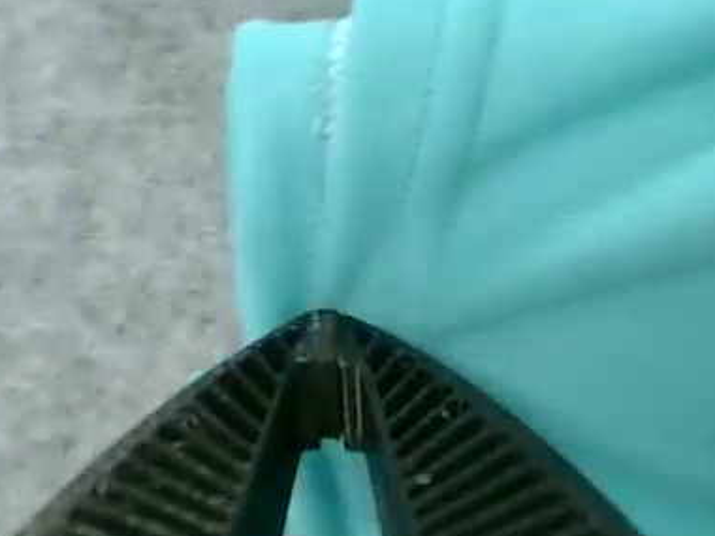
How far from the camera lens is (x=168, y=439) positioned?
102mm

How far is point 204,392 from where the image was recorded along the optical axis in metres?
0.108

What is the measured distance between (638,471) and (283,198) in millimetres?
63

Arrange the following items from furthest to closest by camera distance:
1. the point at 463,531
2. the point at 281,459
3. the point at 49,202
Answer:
the point at 49,202 → the point at 281,459 → the point at 463,531

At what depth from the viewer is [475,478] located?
9.4 centimetres

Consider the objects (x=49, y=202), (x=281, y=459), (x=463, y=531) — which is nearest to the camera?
(x=463, y=531)

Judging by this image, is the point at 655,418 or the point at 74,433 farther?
the point at 74,433

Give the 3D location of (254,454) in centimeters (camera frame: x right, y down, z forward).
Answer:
(-1.2, 2.1, 9.9)

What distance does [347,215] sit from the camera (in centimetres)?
11.9

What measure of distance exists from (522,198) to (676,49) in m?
0.027

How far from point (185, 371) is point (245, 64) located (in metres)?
0.049

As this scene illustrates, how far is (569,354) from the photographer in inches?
4.70

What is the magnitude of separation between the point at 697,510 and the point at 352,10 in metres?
0.085

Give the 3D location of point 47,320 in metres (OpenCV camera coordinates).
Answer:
(-0.049, 0.008, 0.139)

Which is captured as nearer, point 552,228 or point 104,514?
point 104,514

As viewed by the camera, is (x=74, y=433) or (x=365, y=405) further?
(x=74, y=433)

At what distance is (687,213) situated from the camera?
10.8 cm

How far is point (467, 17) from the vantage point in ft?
0.354

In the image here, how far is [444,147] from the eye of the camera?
113mm

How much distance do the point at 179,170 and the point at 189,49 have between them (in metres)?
0.018

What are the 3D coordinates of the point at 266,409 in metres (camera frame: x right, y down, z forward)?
(-0.011, 0.017, 0.107)

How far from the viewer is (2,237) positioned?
0.447 feet

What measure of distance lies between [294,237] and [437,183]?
22 mm
